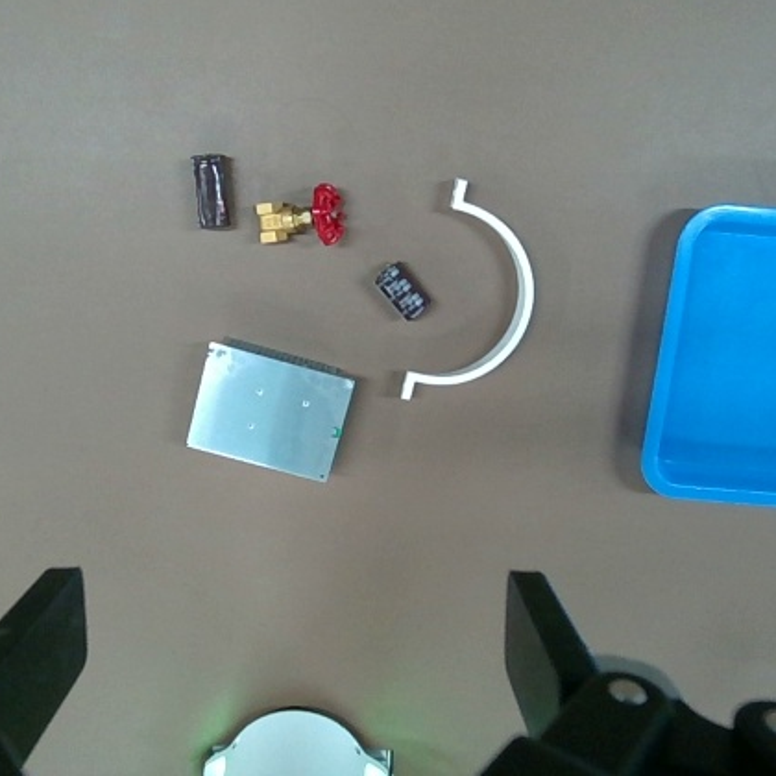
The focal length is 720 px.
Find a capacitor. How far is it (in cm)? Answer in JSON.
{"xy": [213, 193], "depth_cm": 61.7}
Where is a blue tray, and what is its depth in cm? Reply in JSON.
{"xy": [677, 333], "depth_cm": 62.1}
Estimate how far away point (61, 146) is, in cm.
63.0
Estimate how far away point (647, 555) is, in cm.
69.1
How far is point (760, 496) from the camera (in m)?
0.643
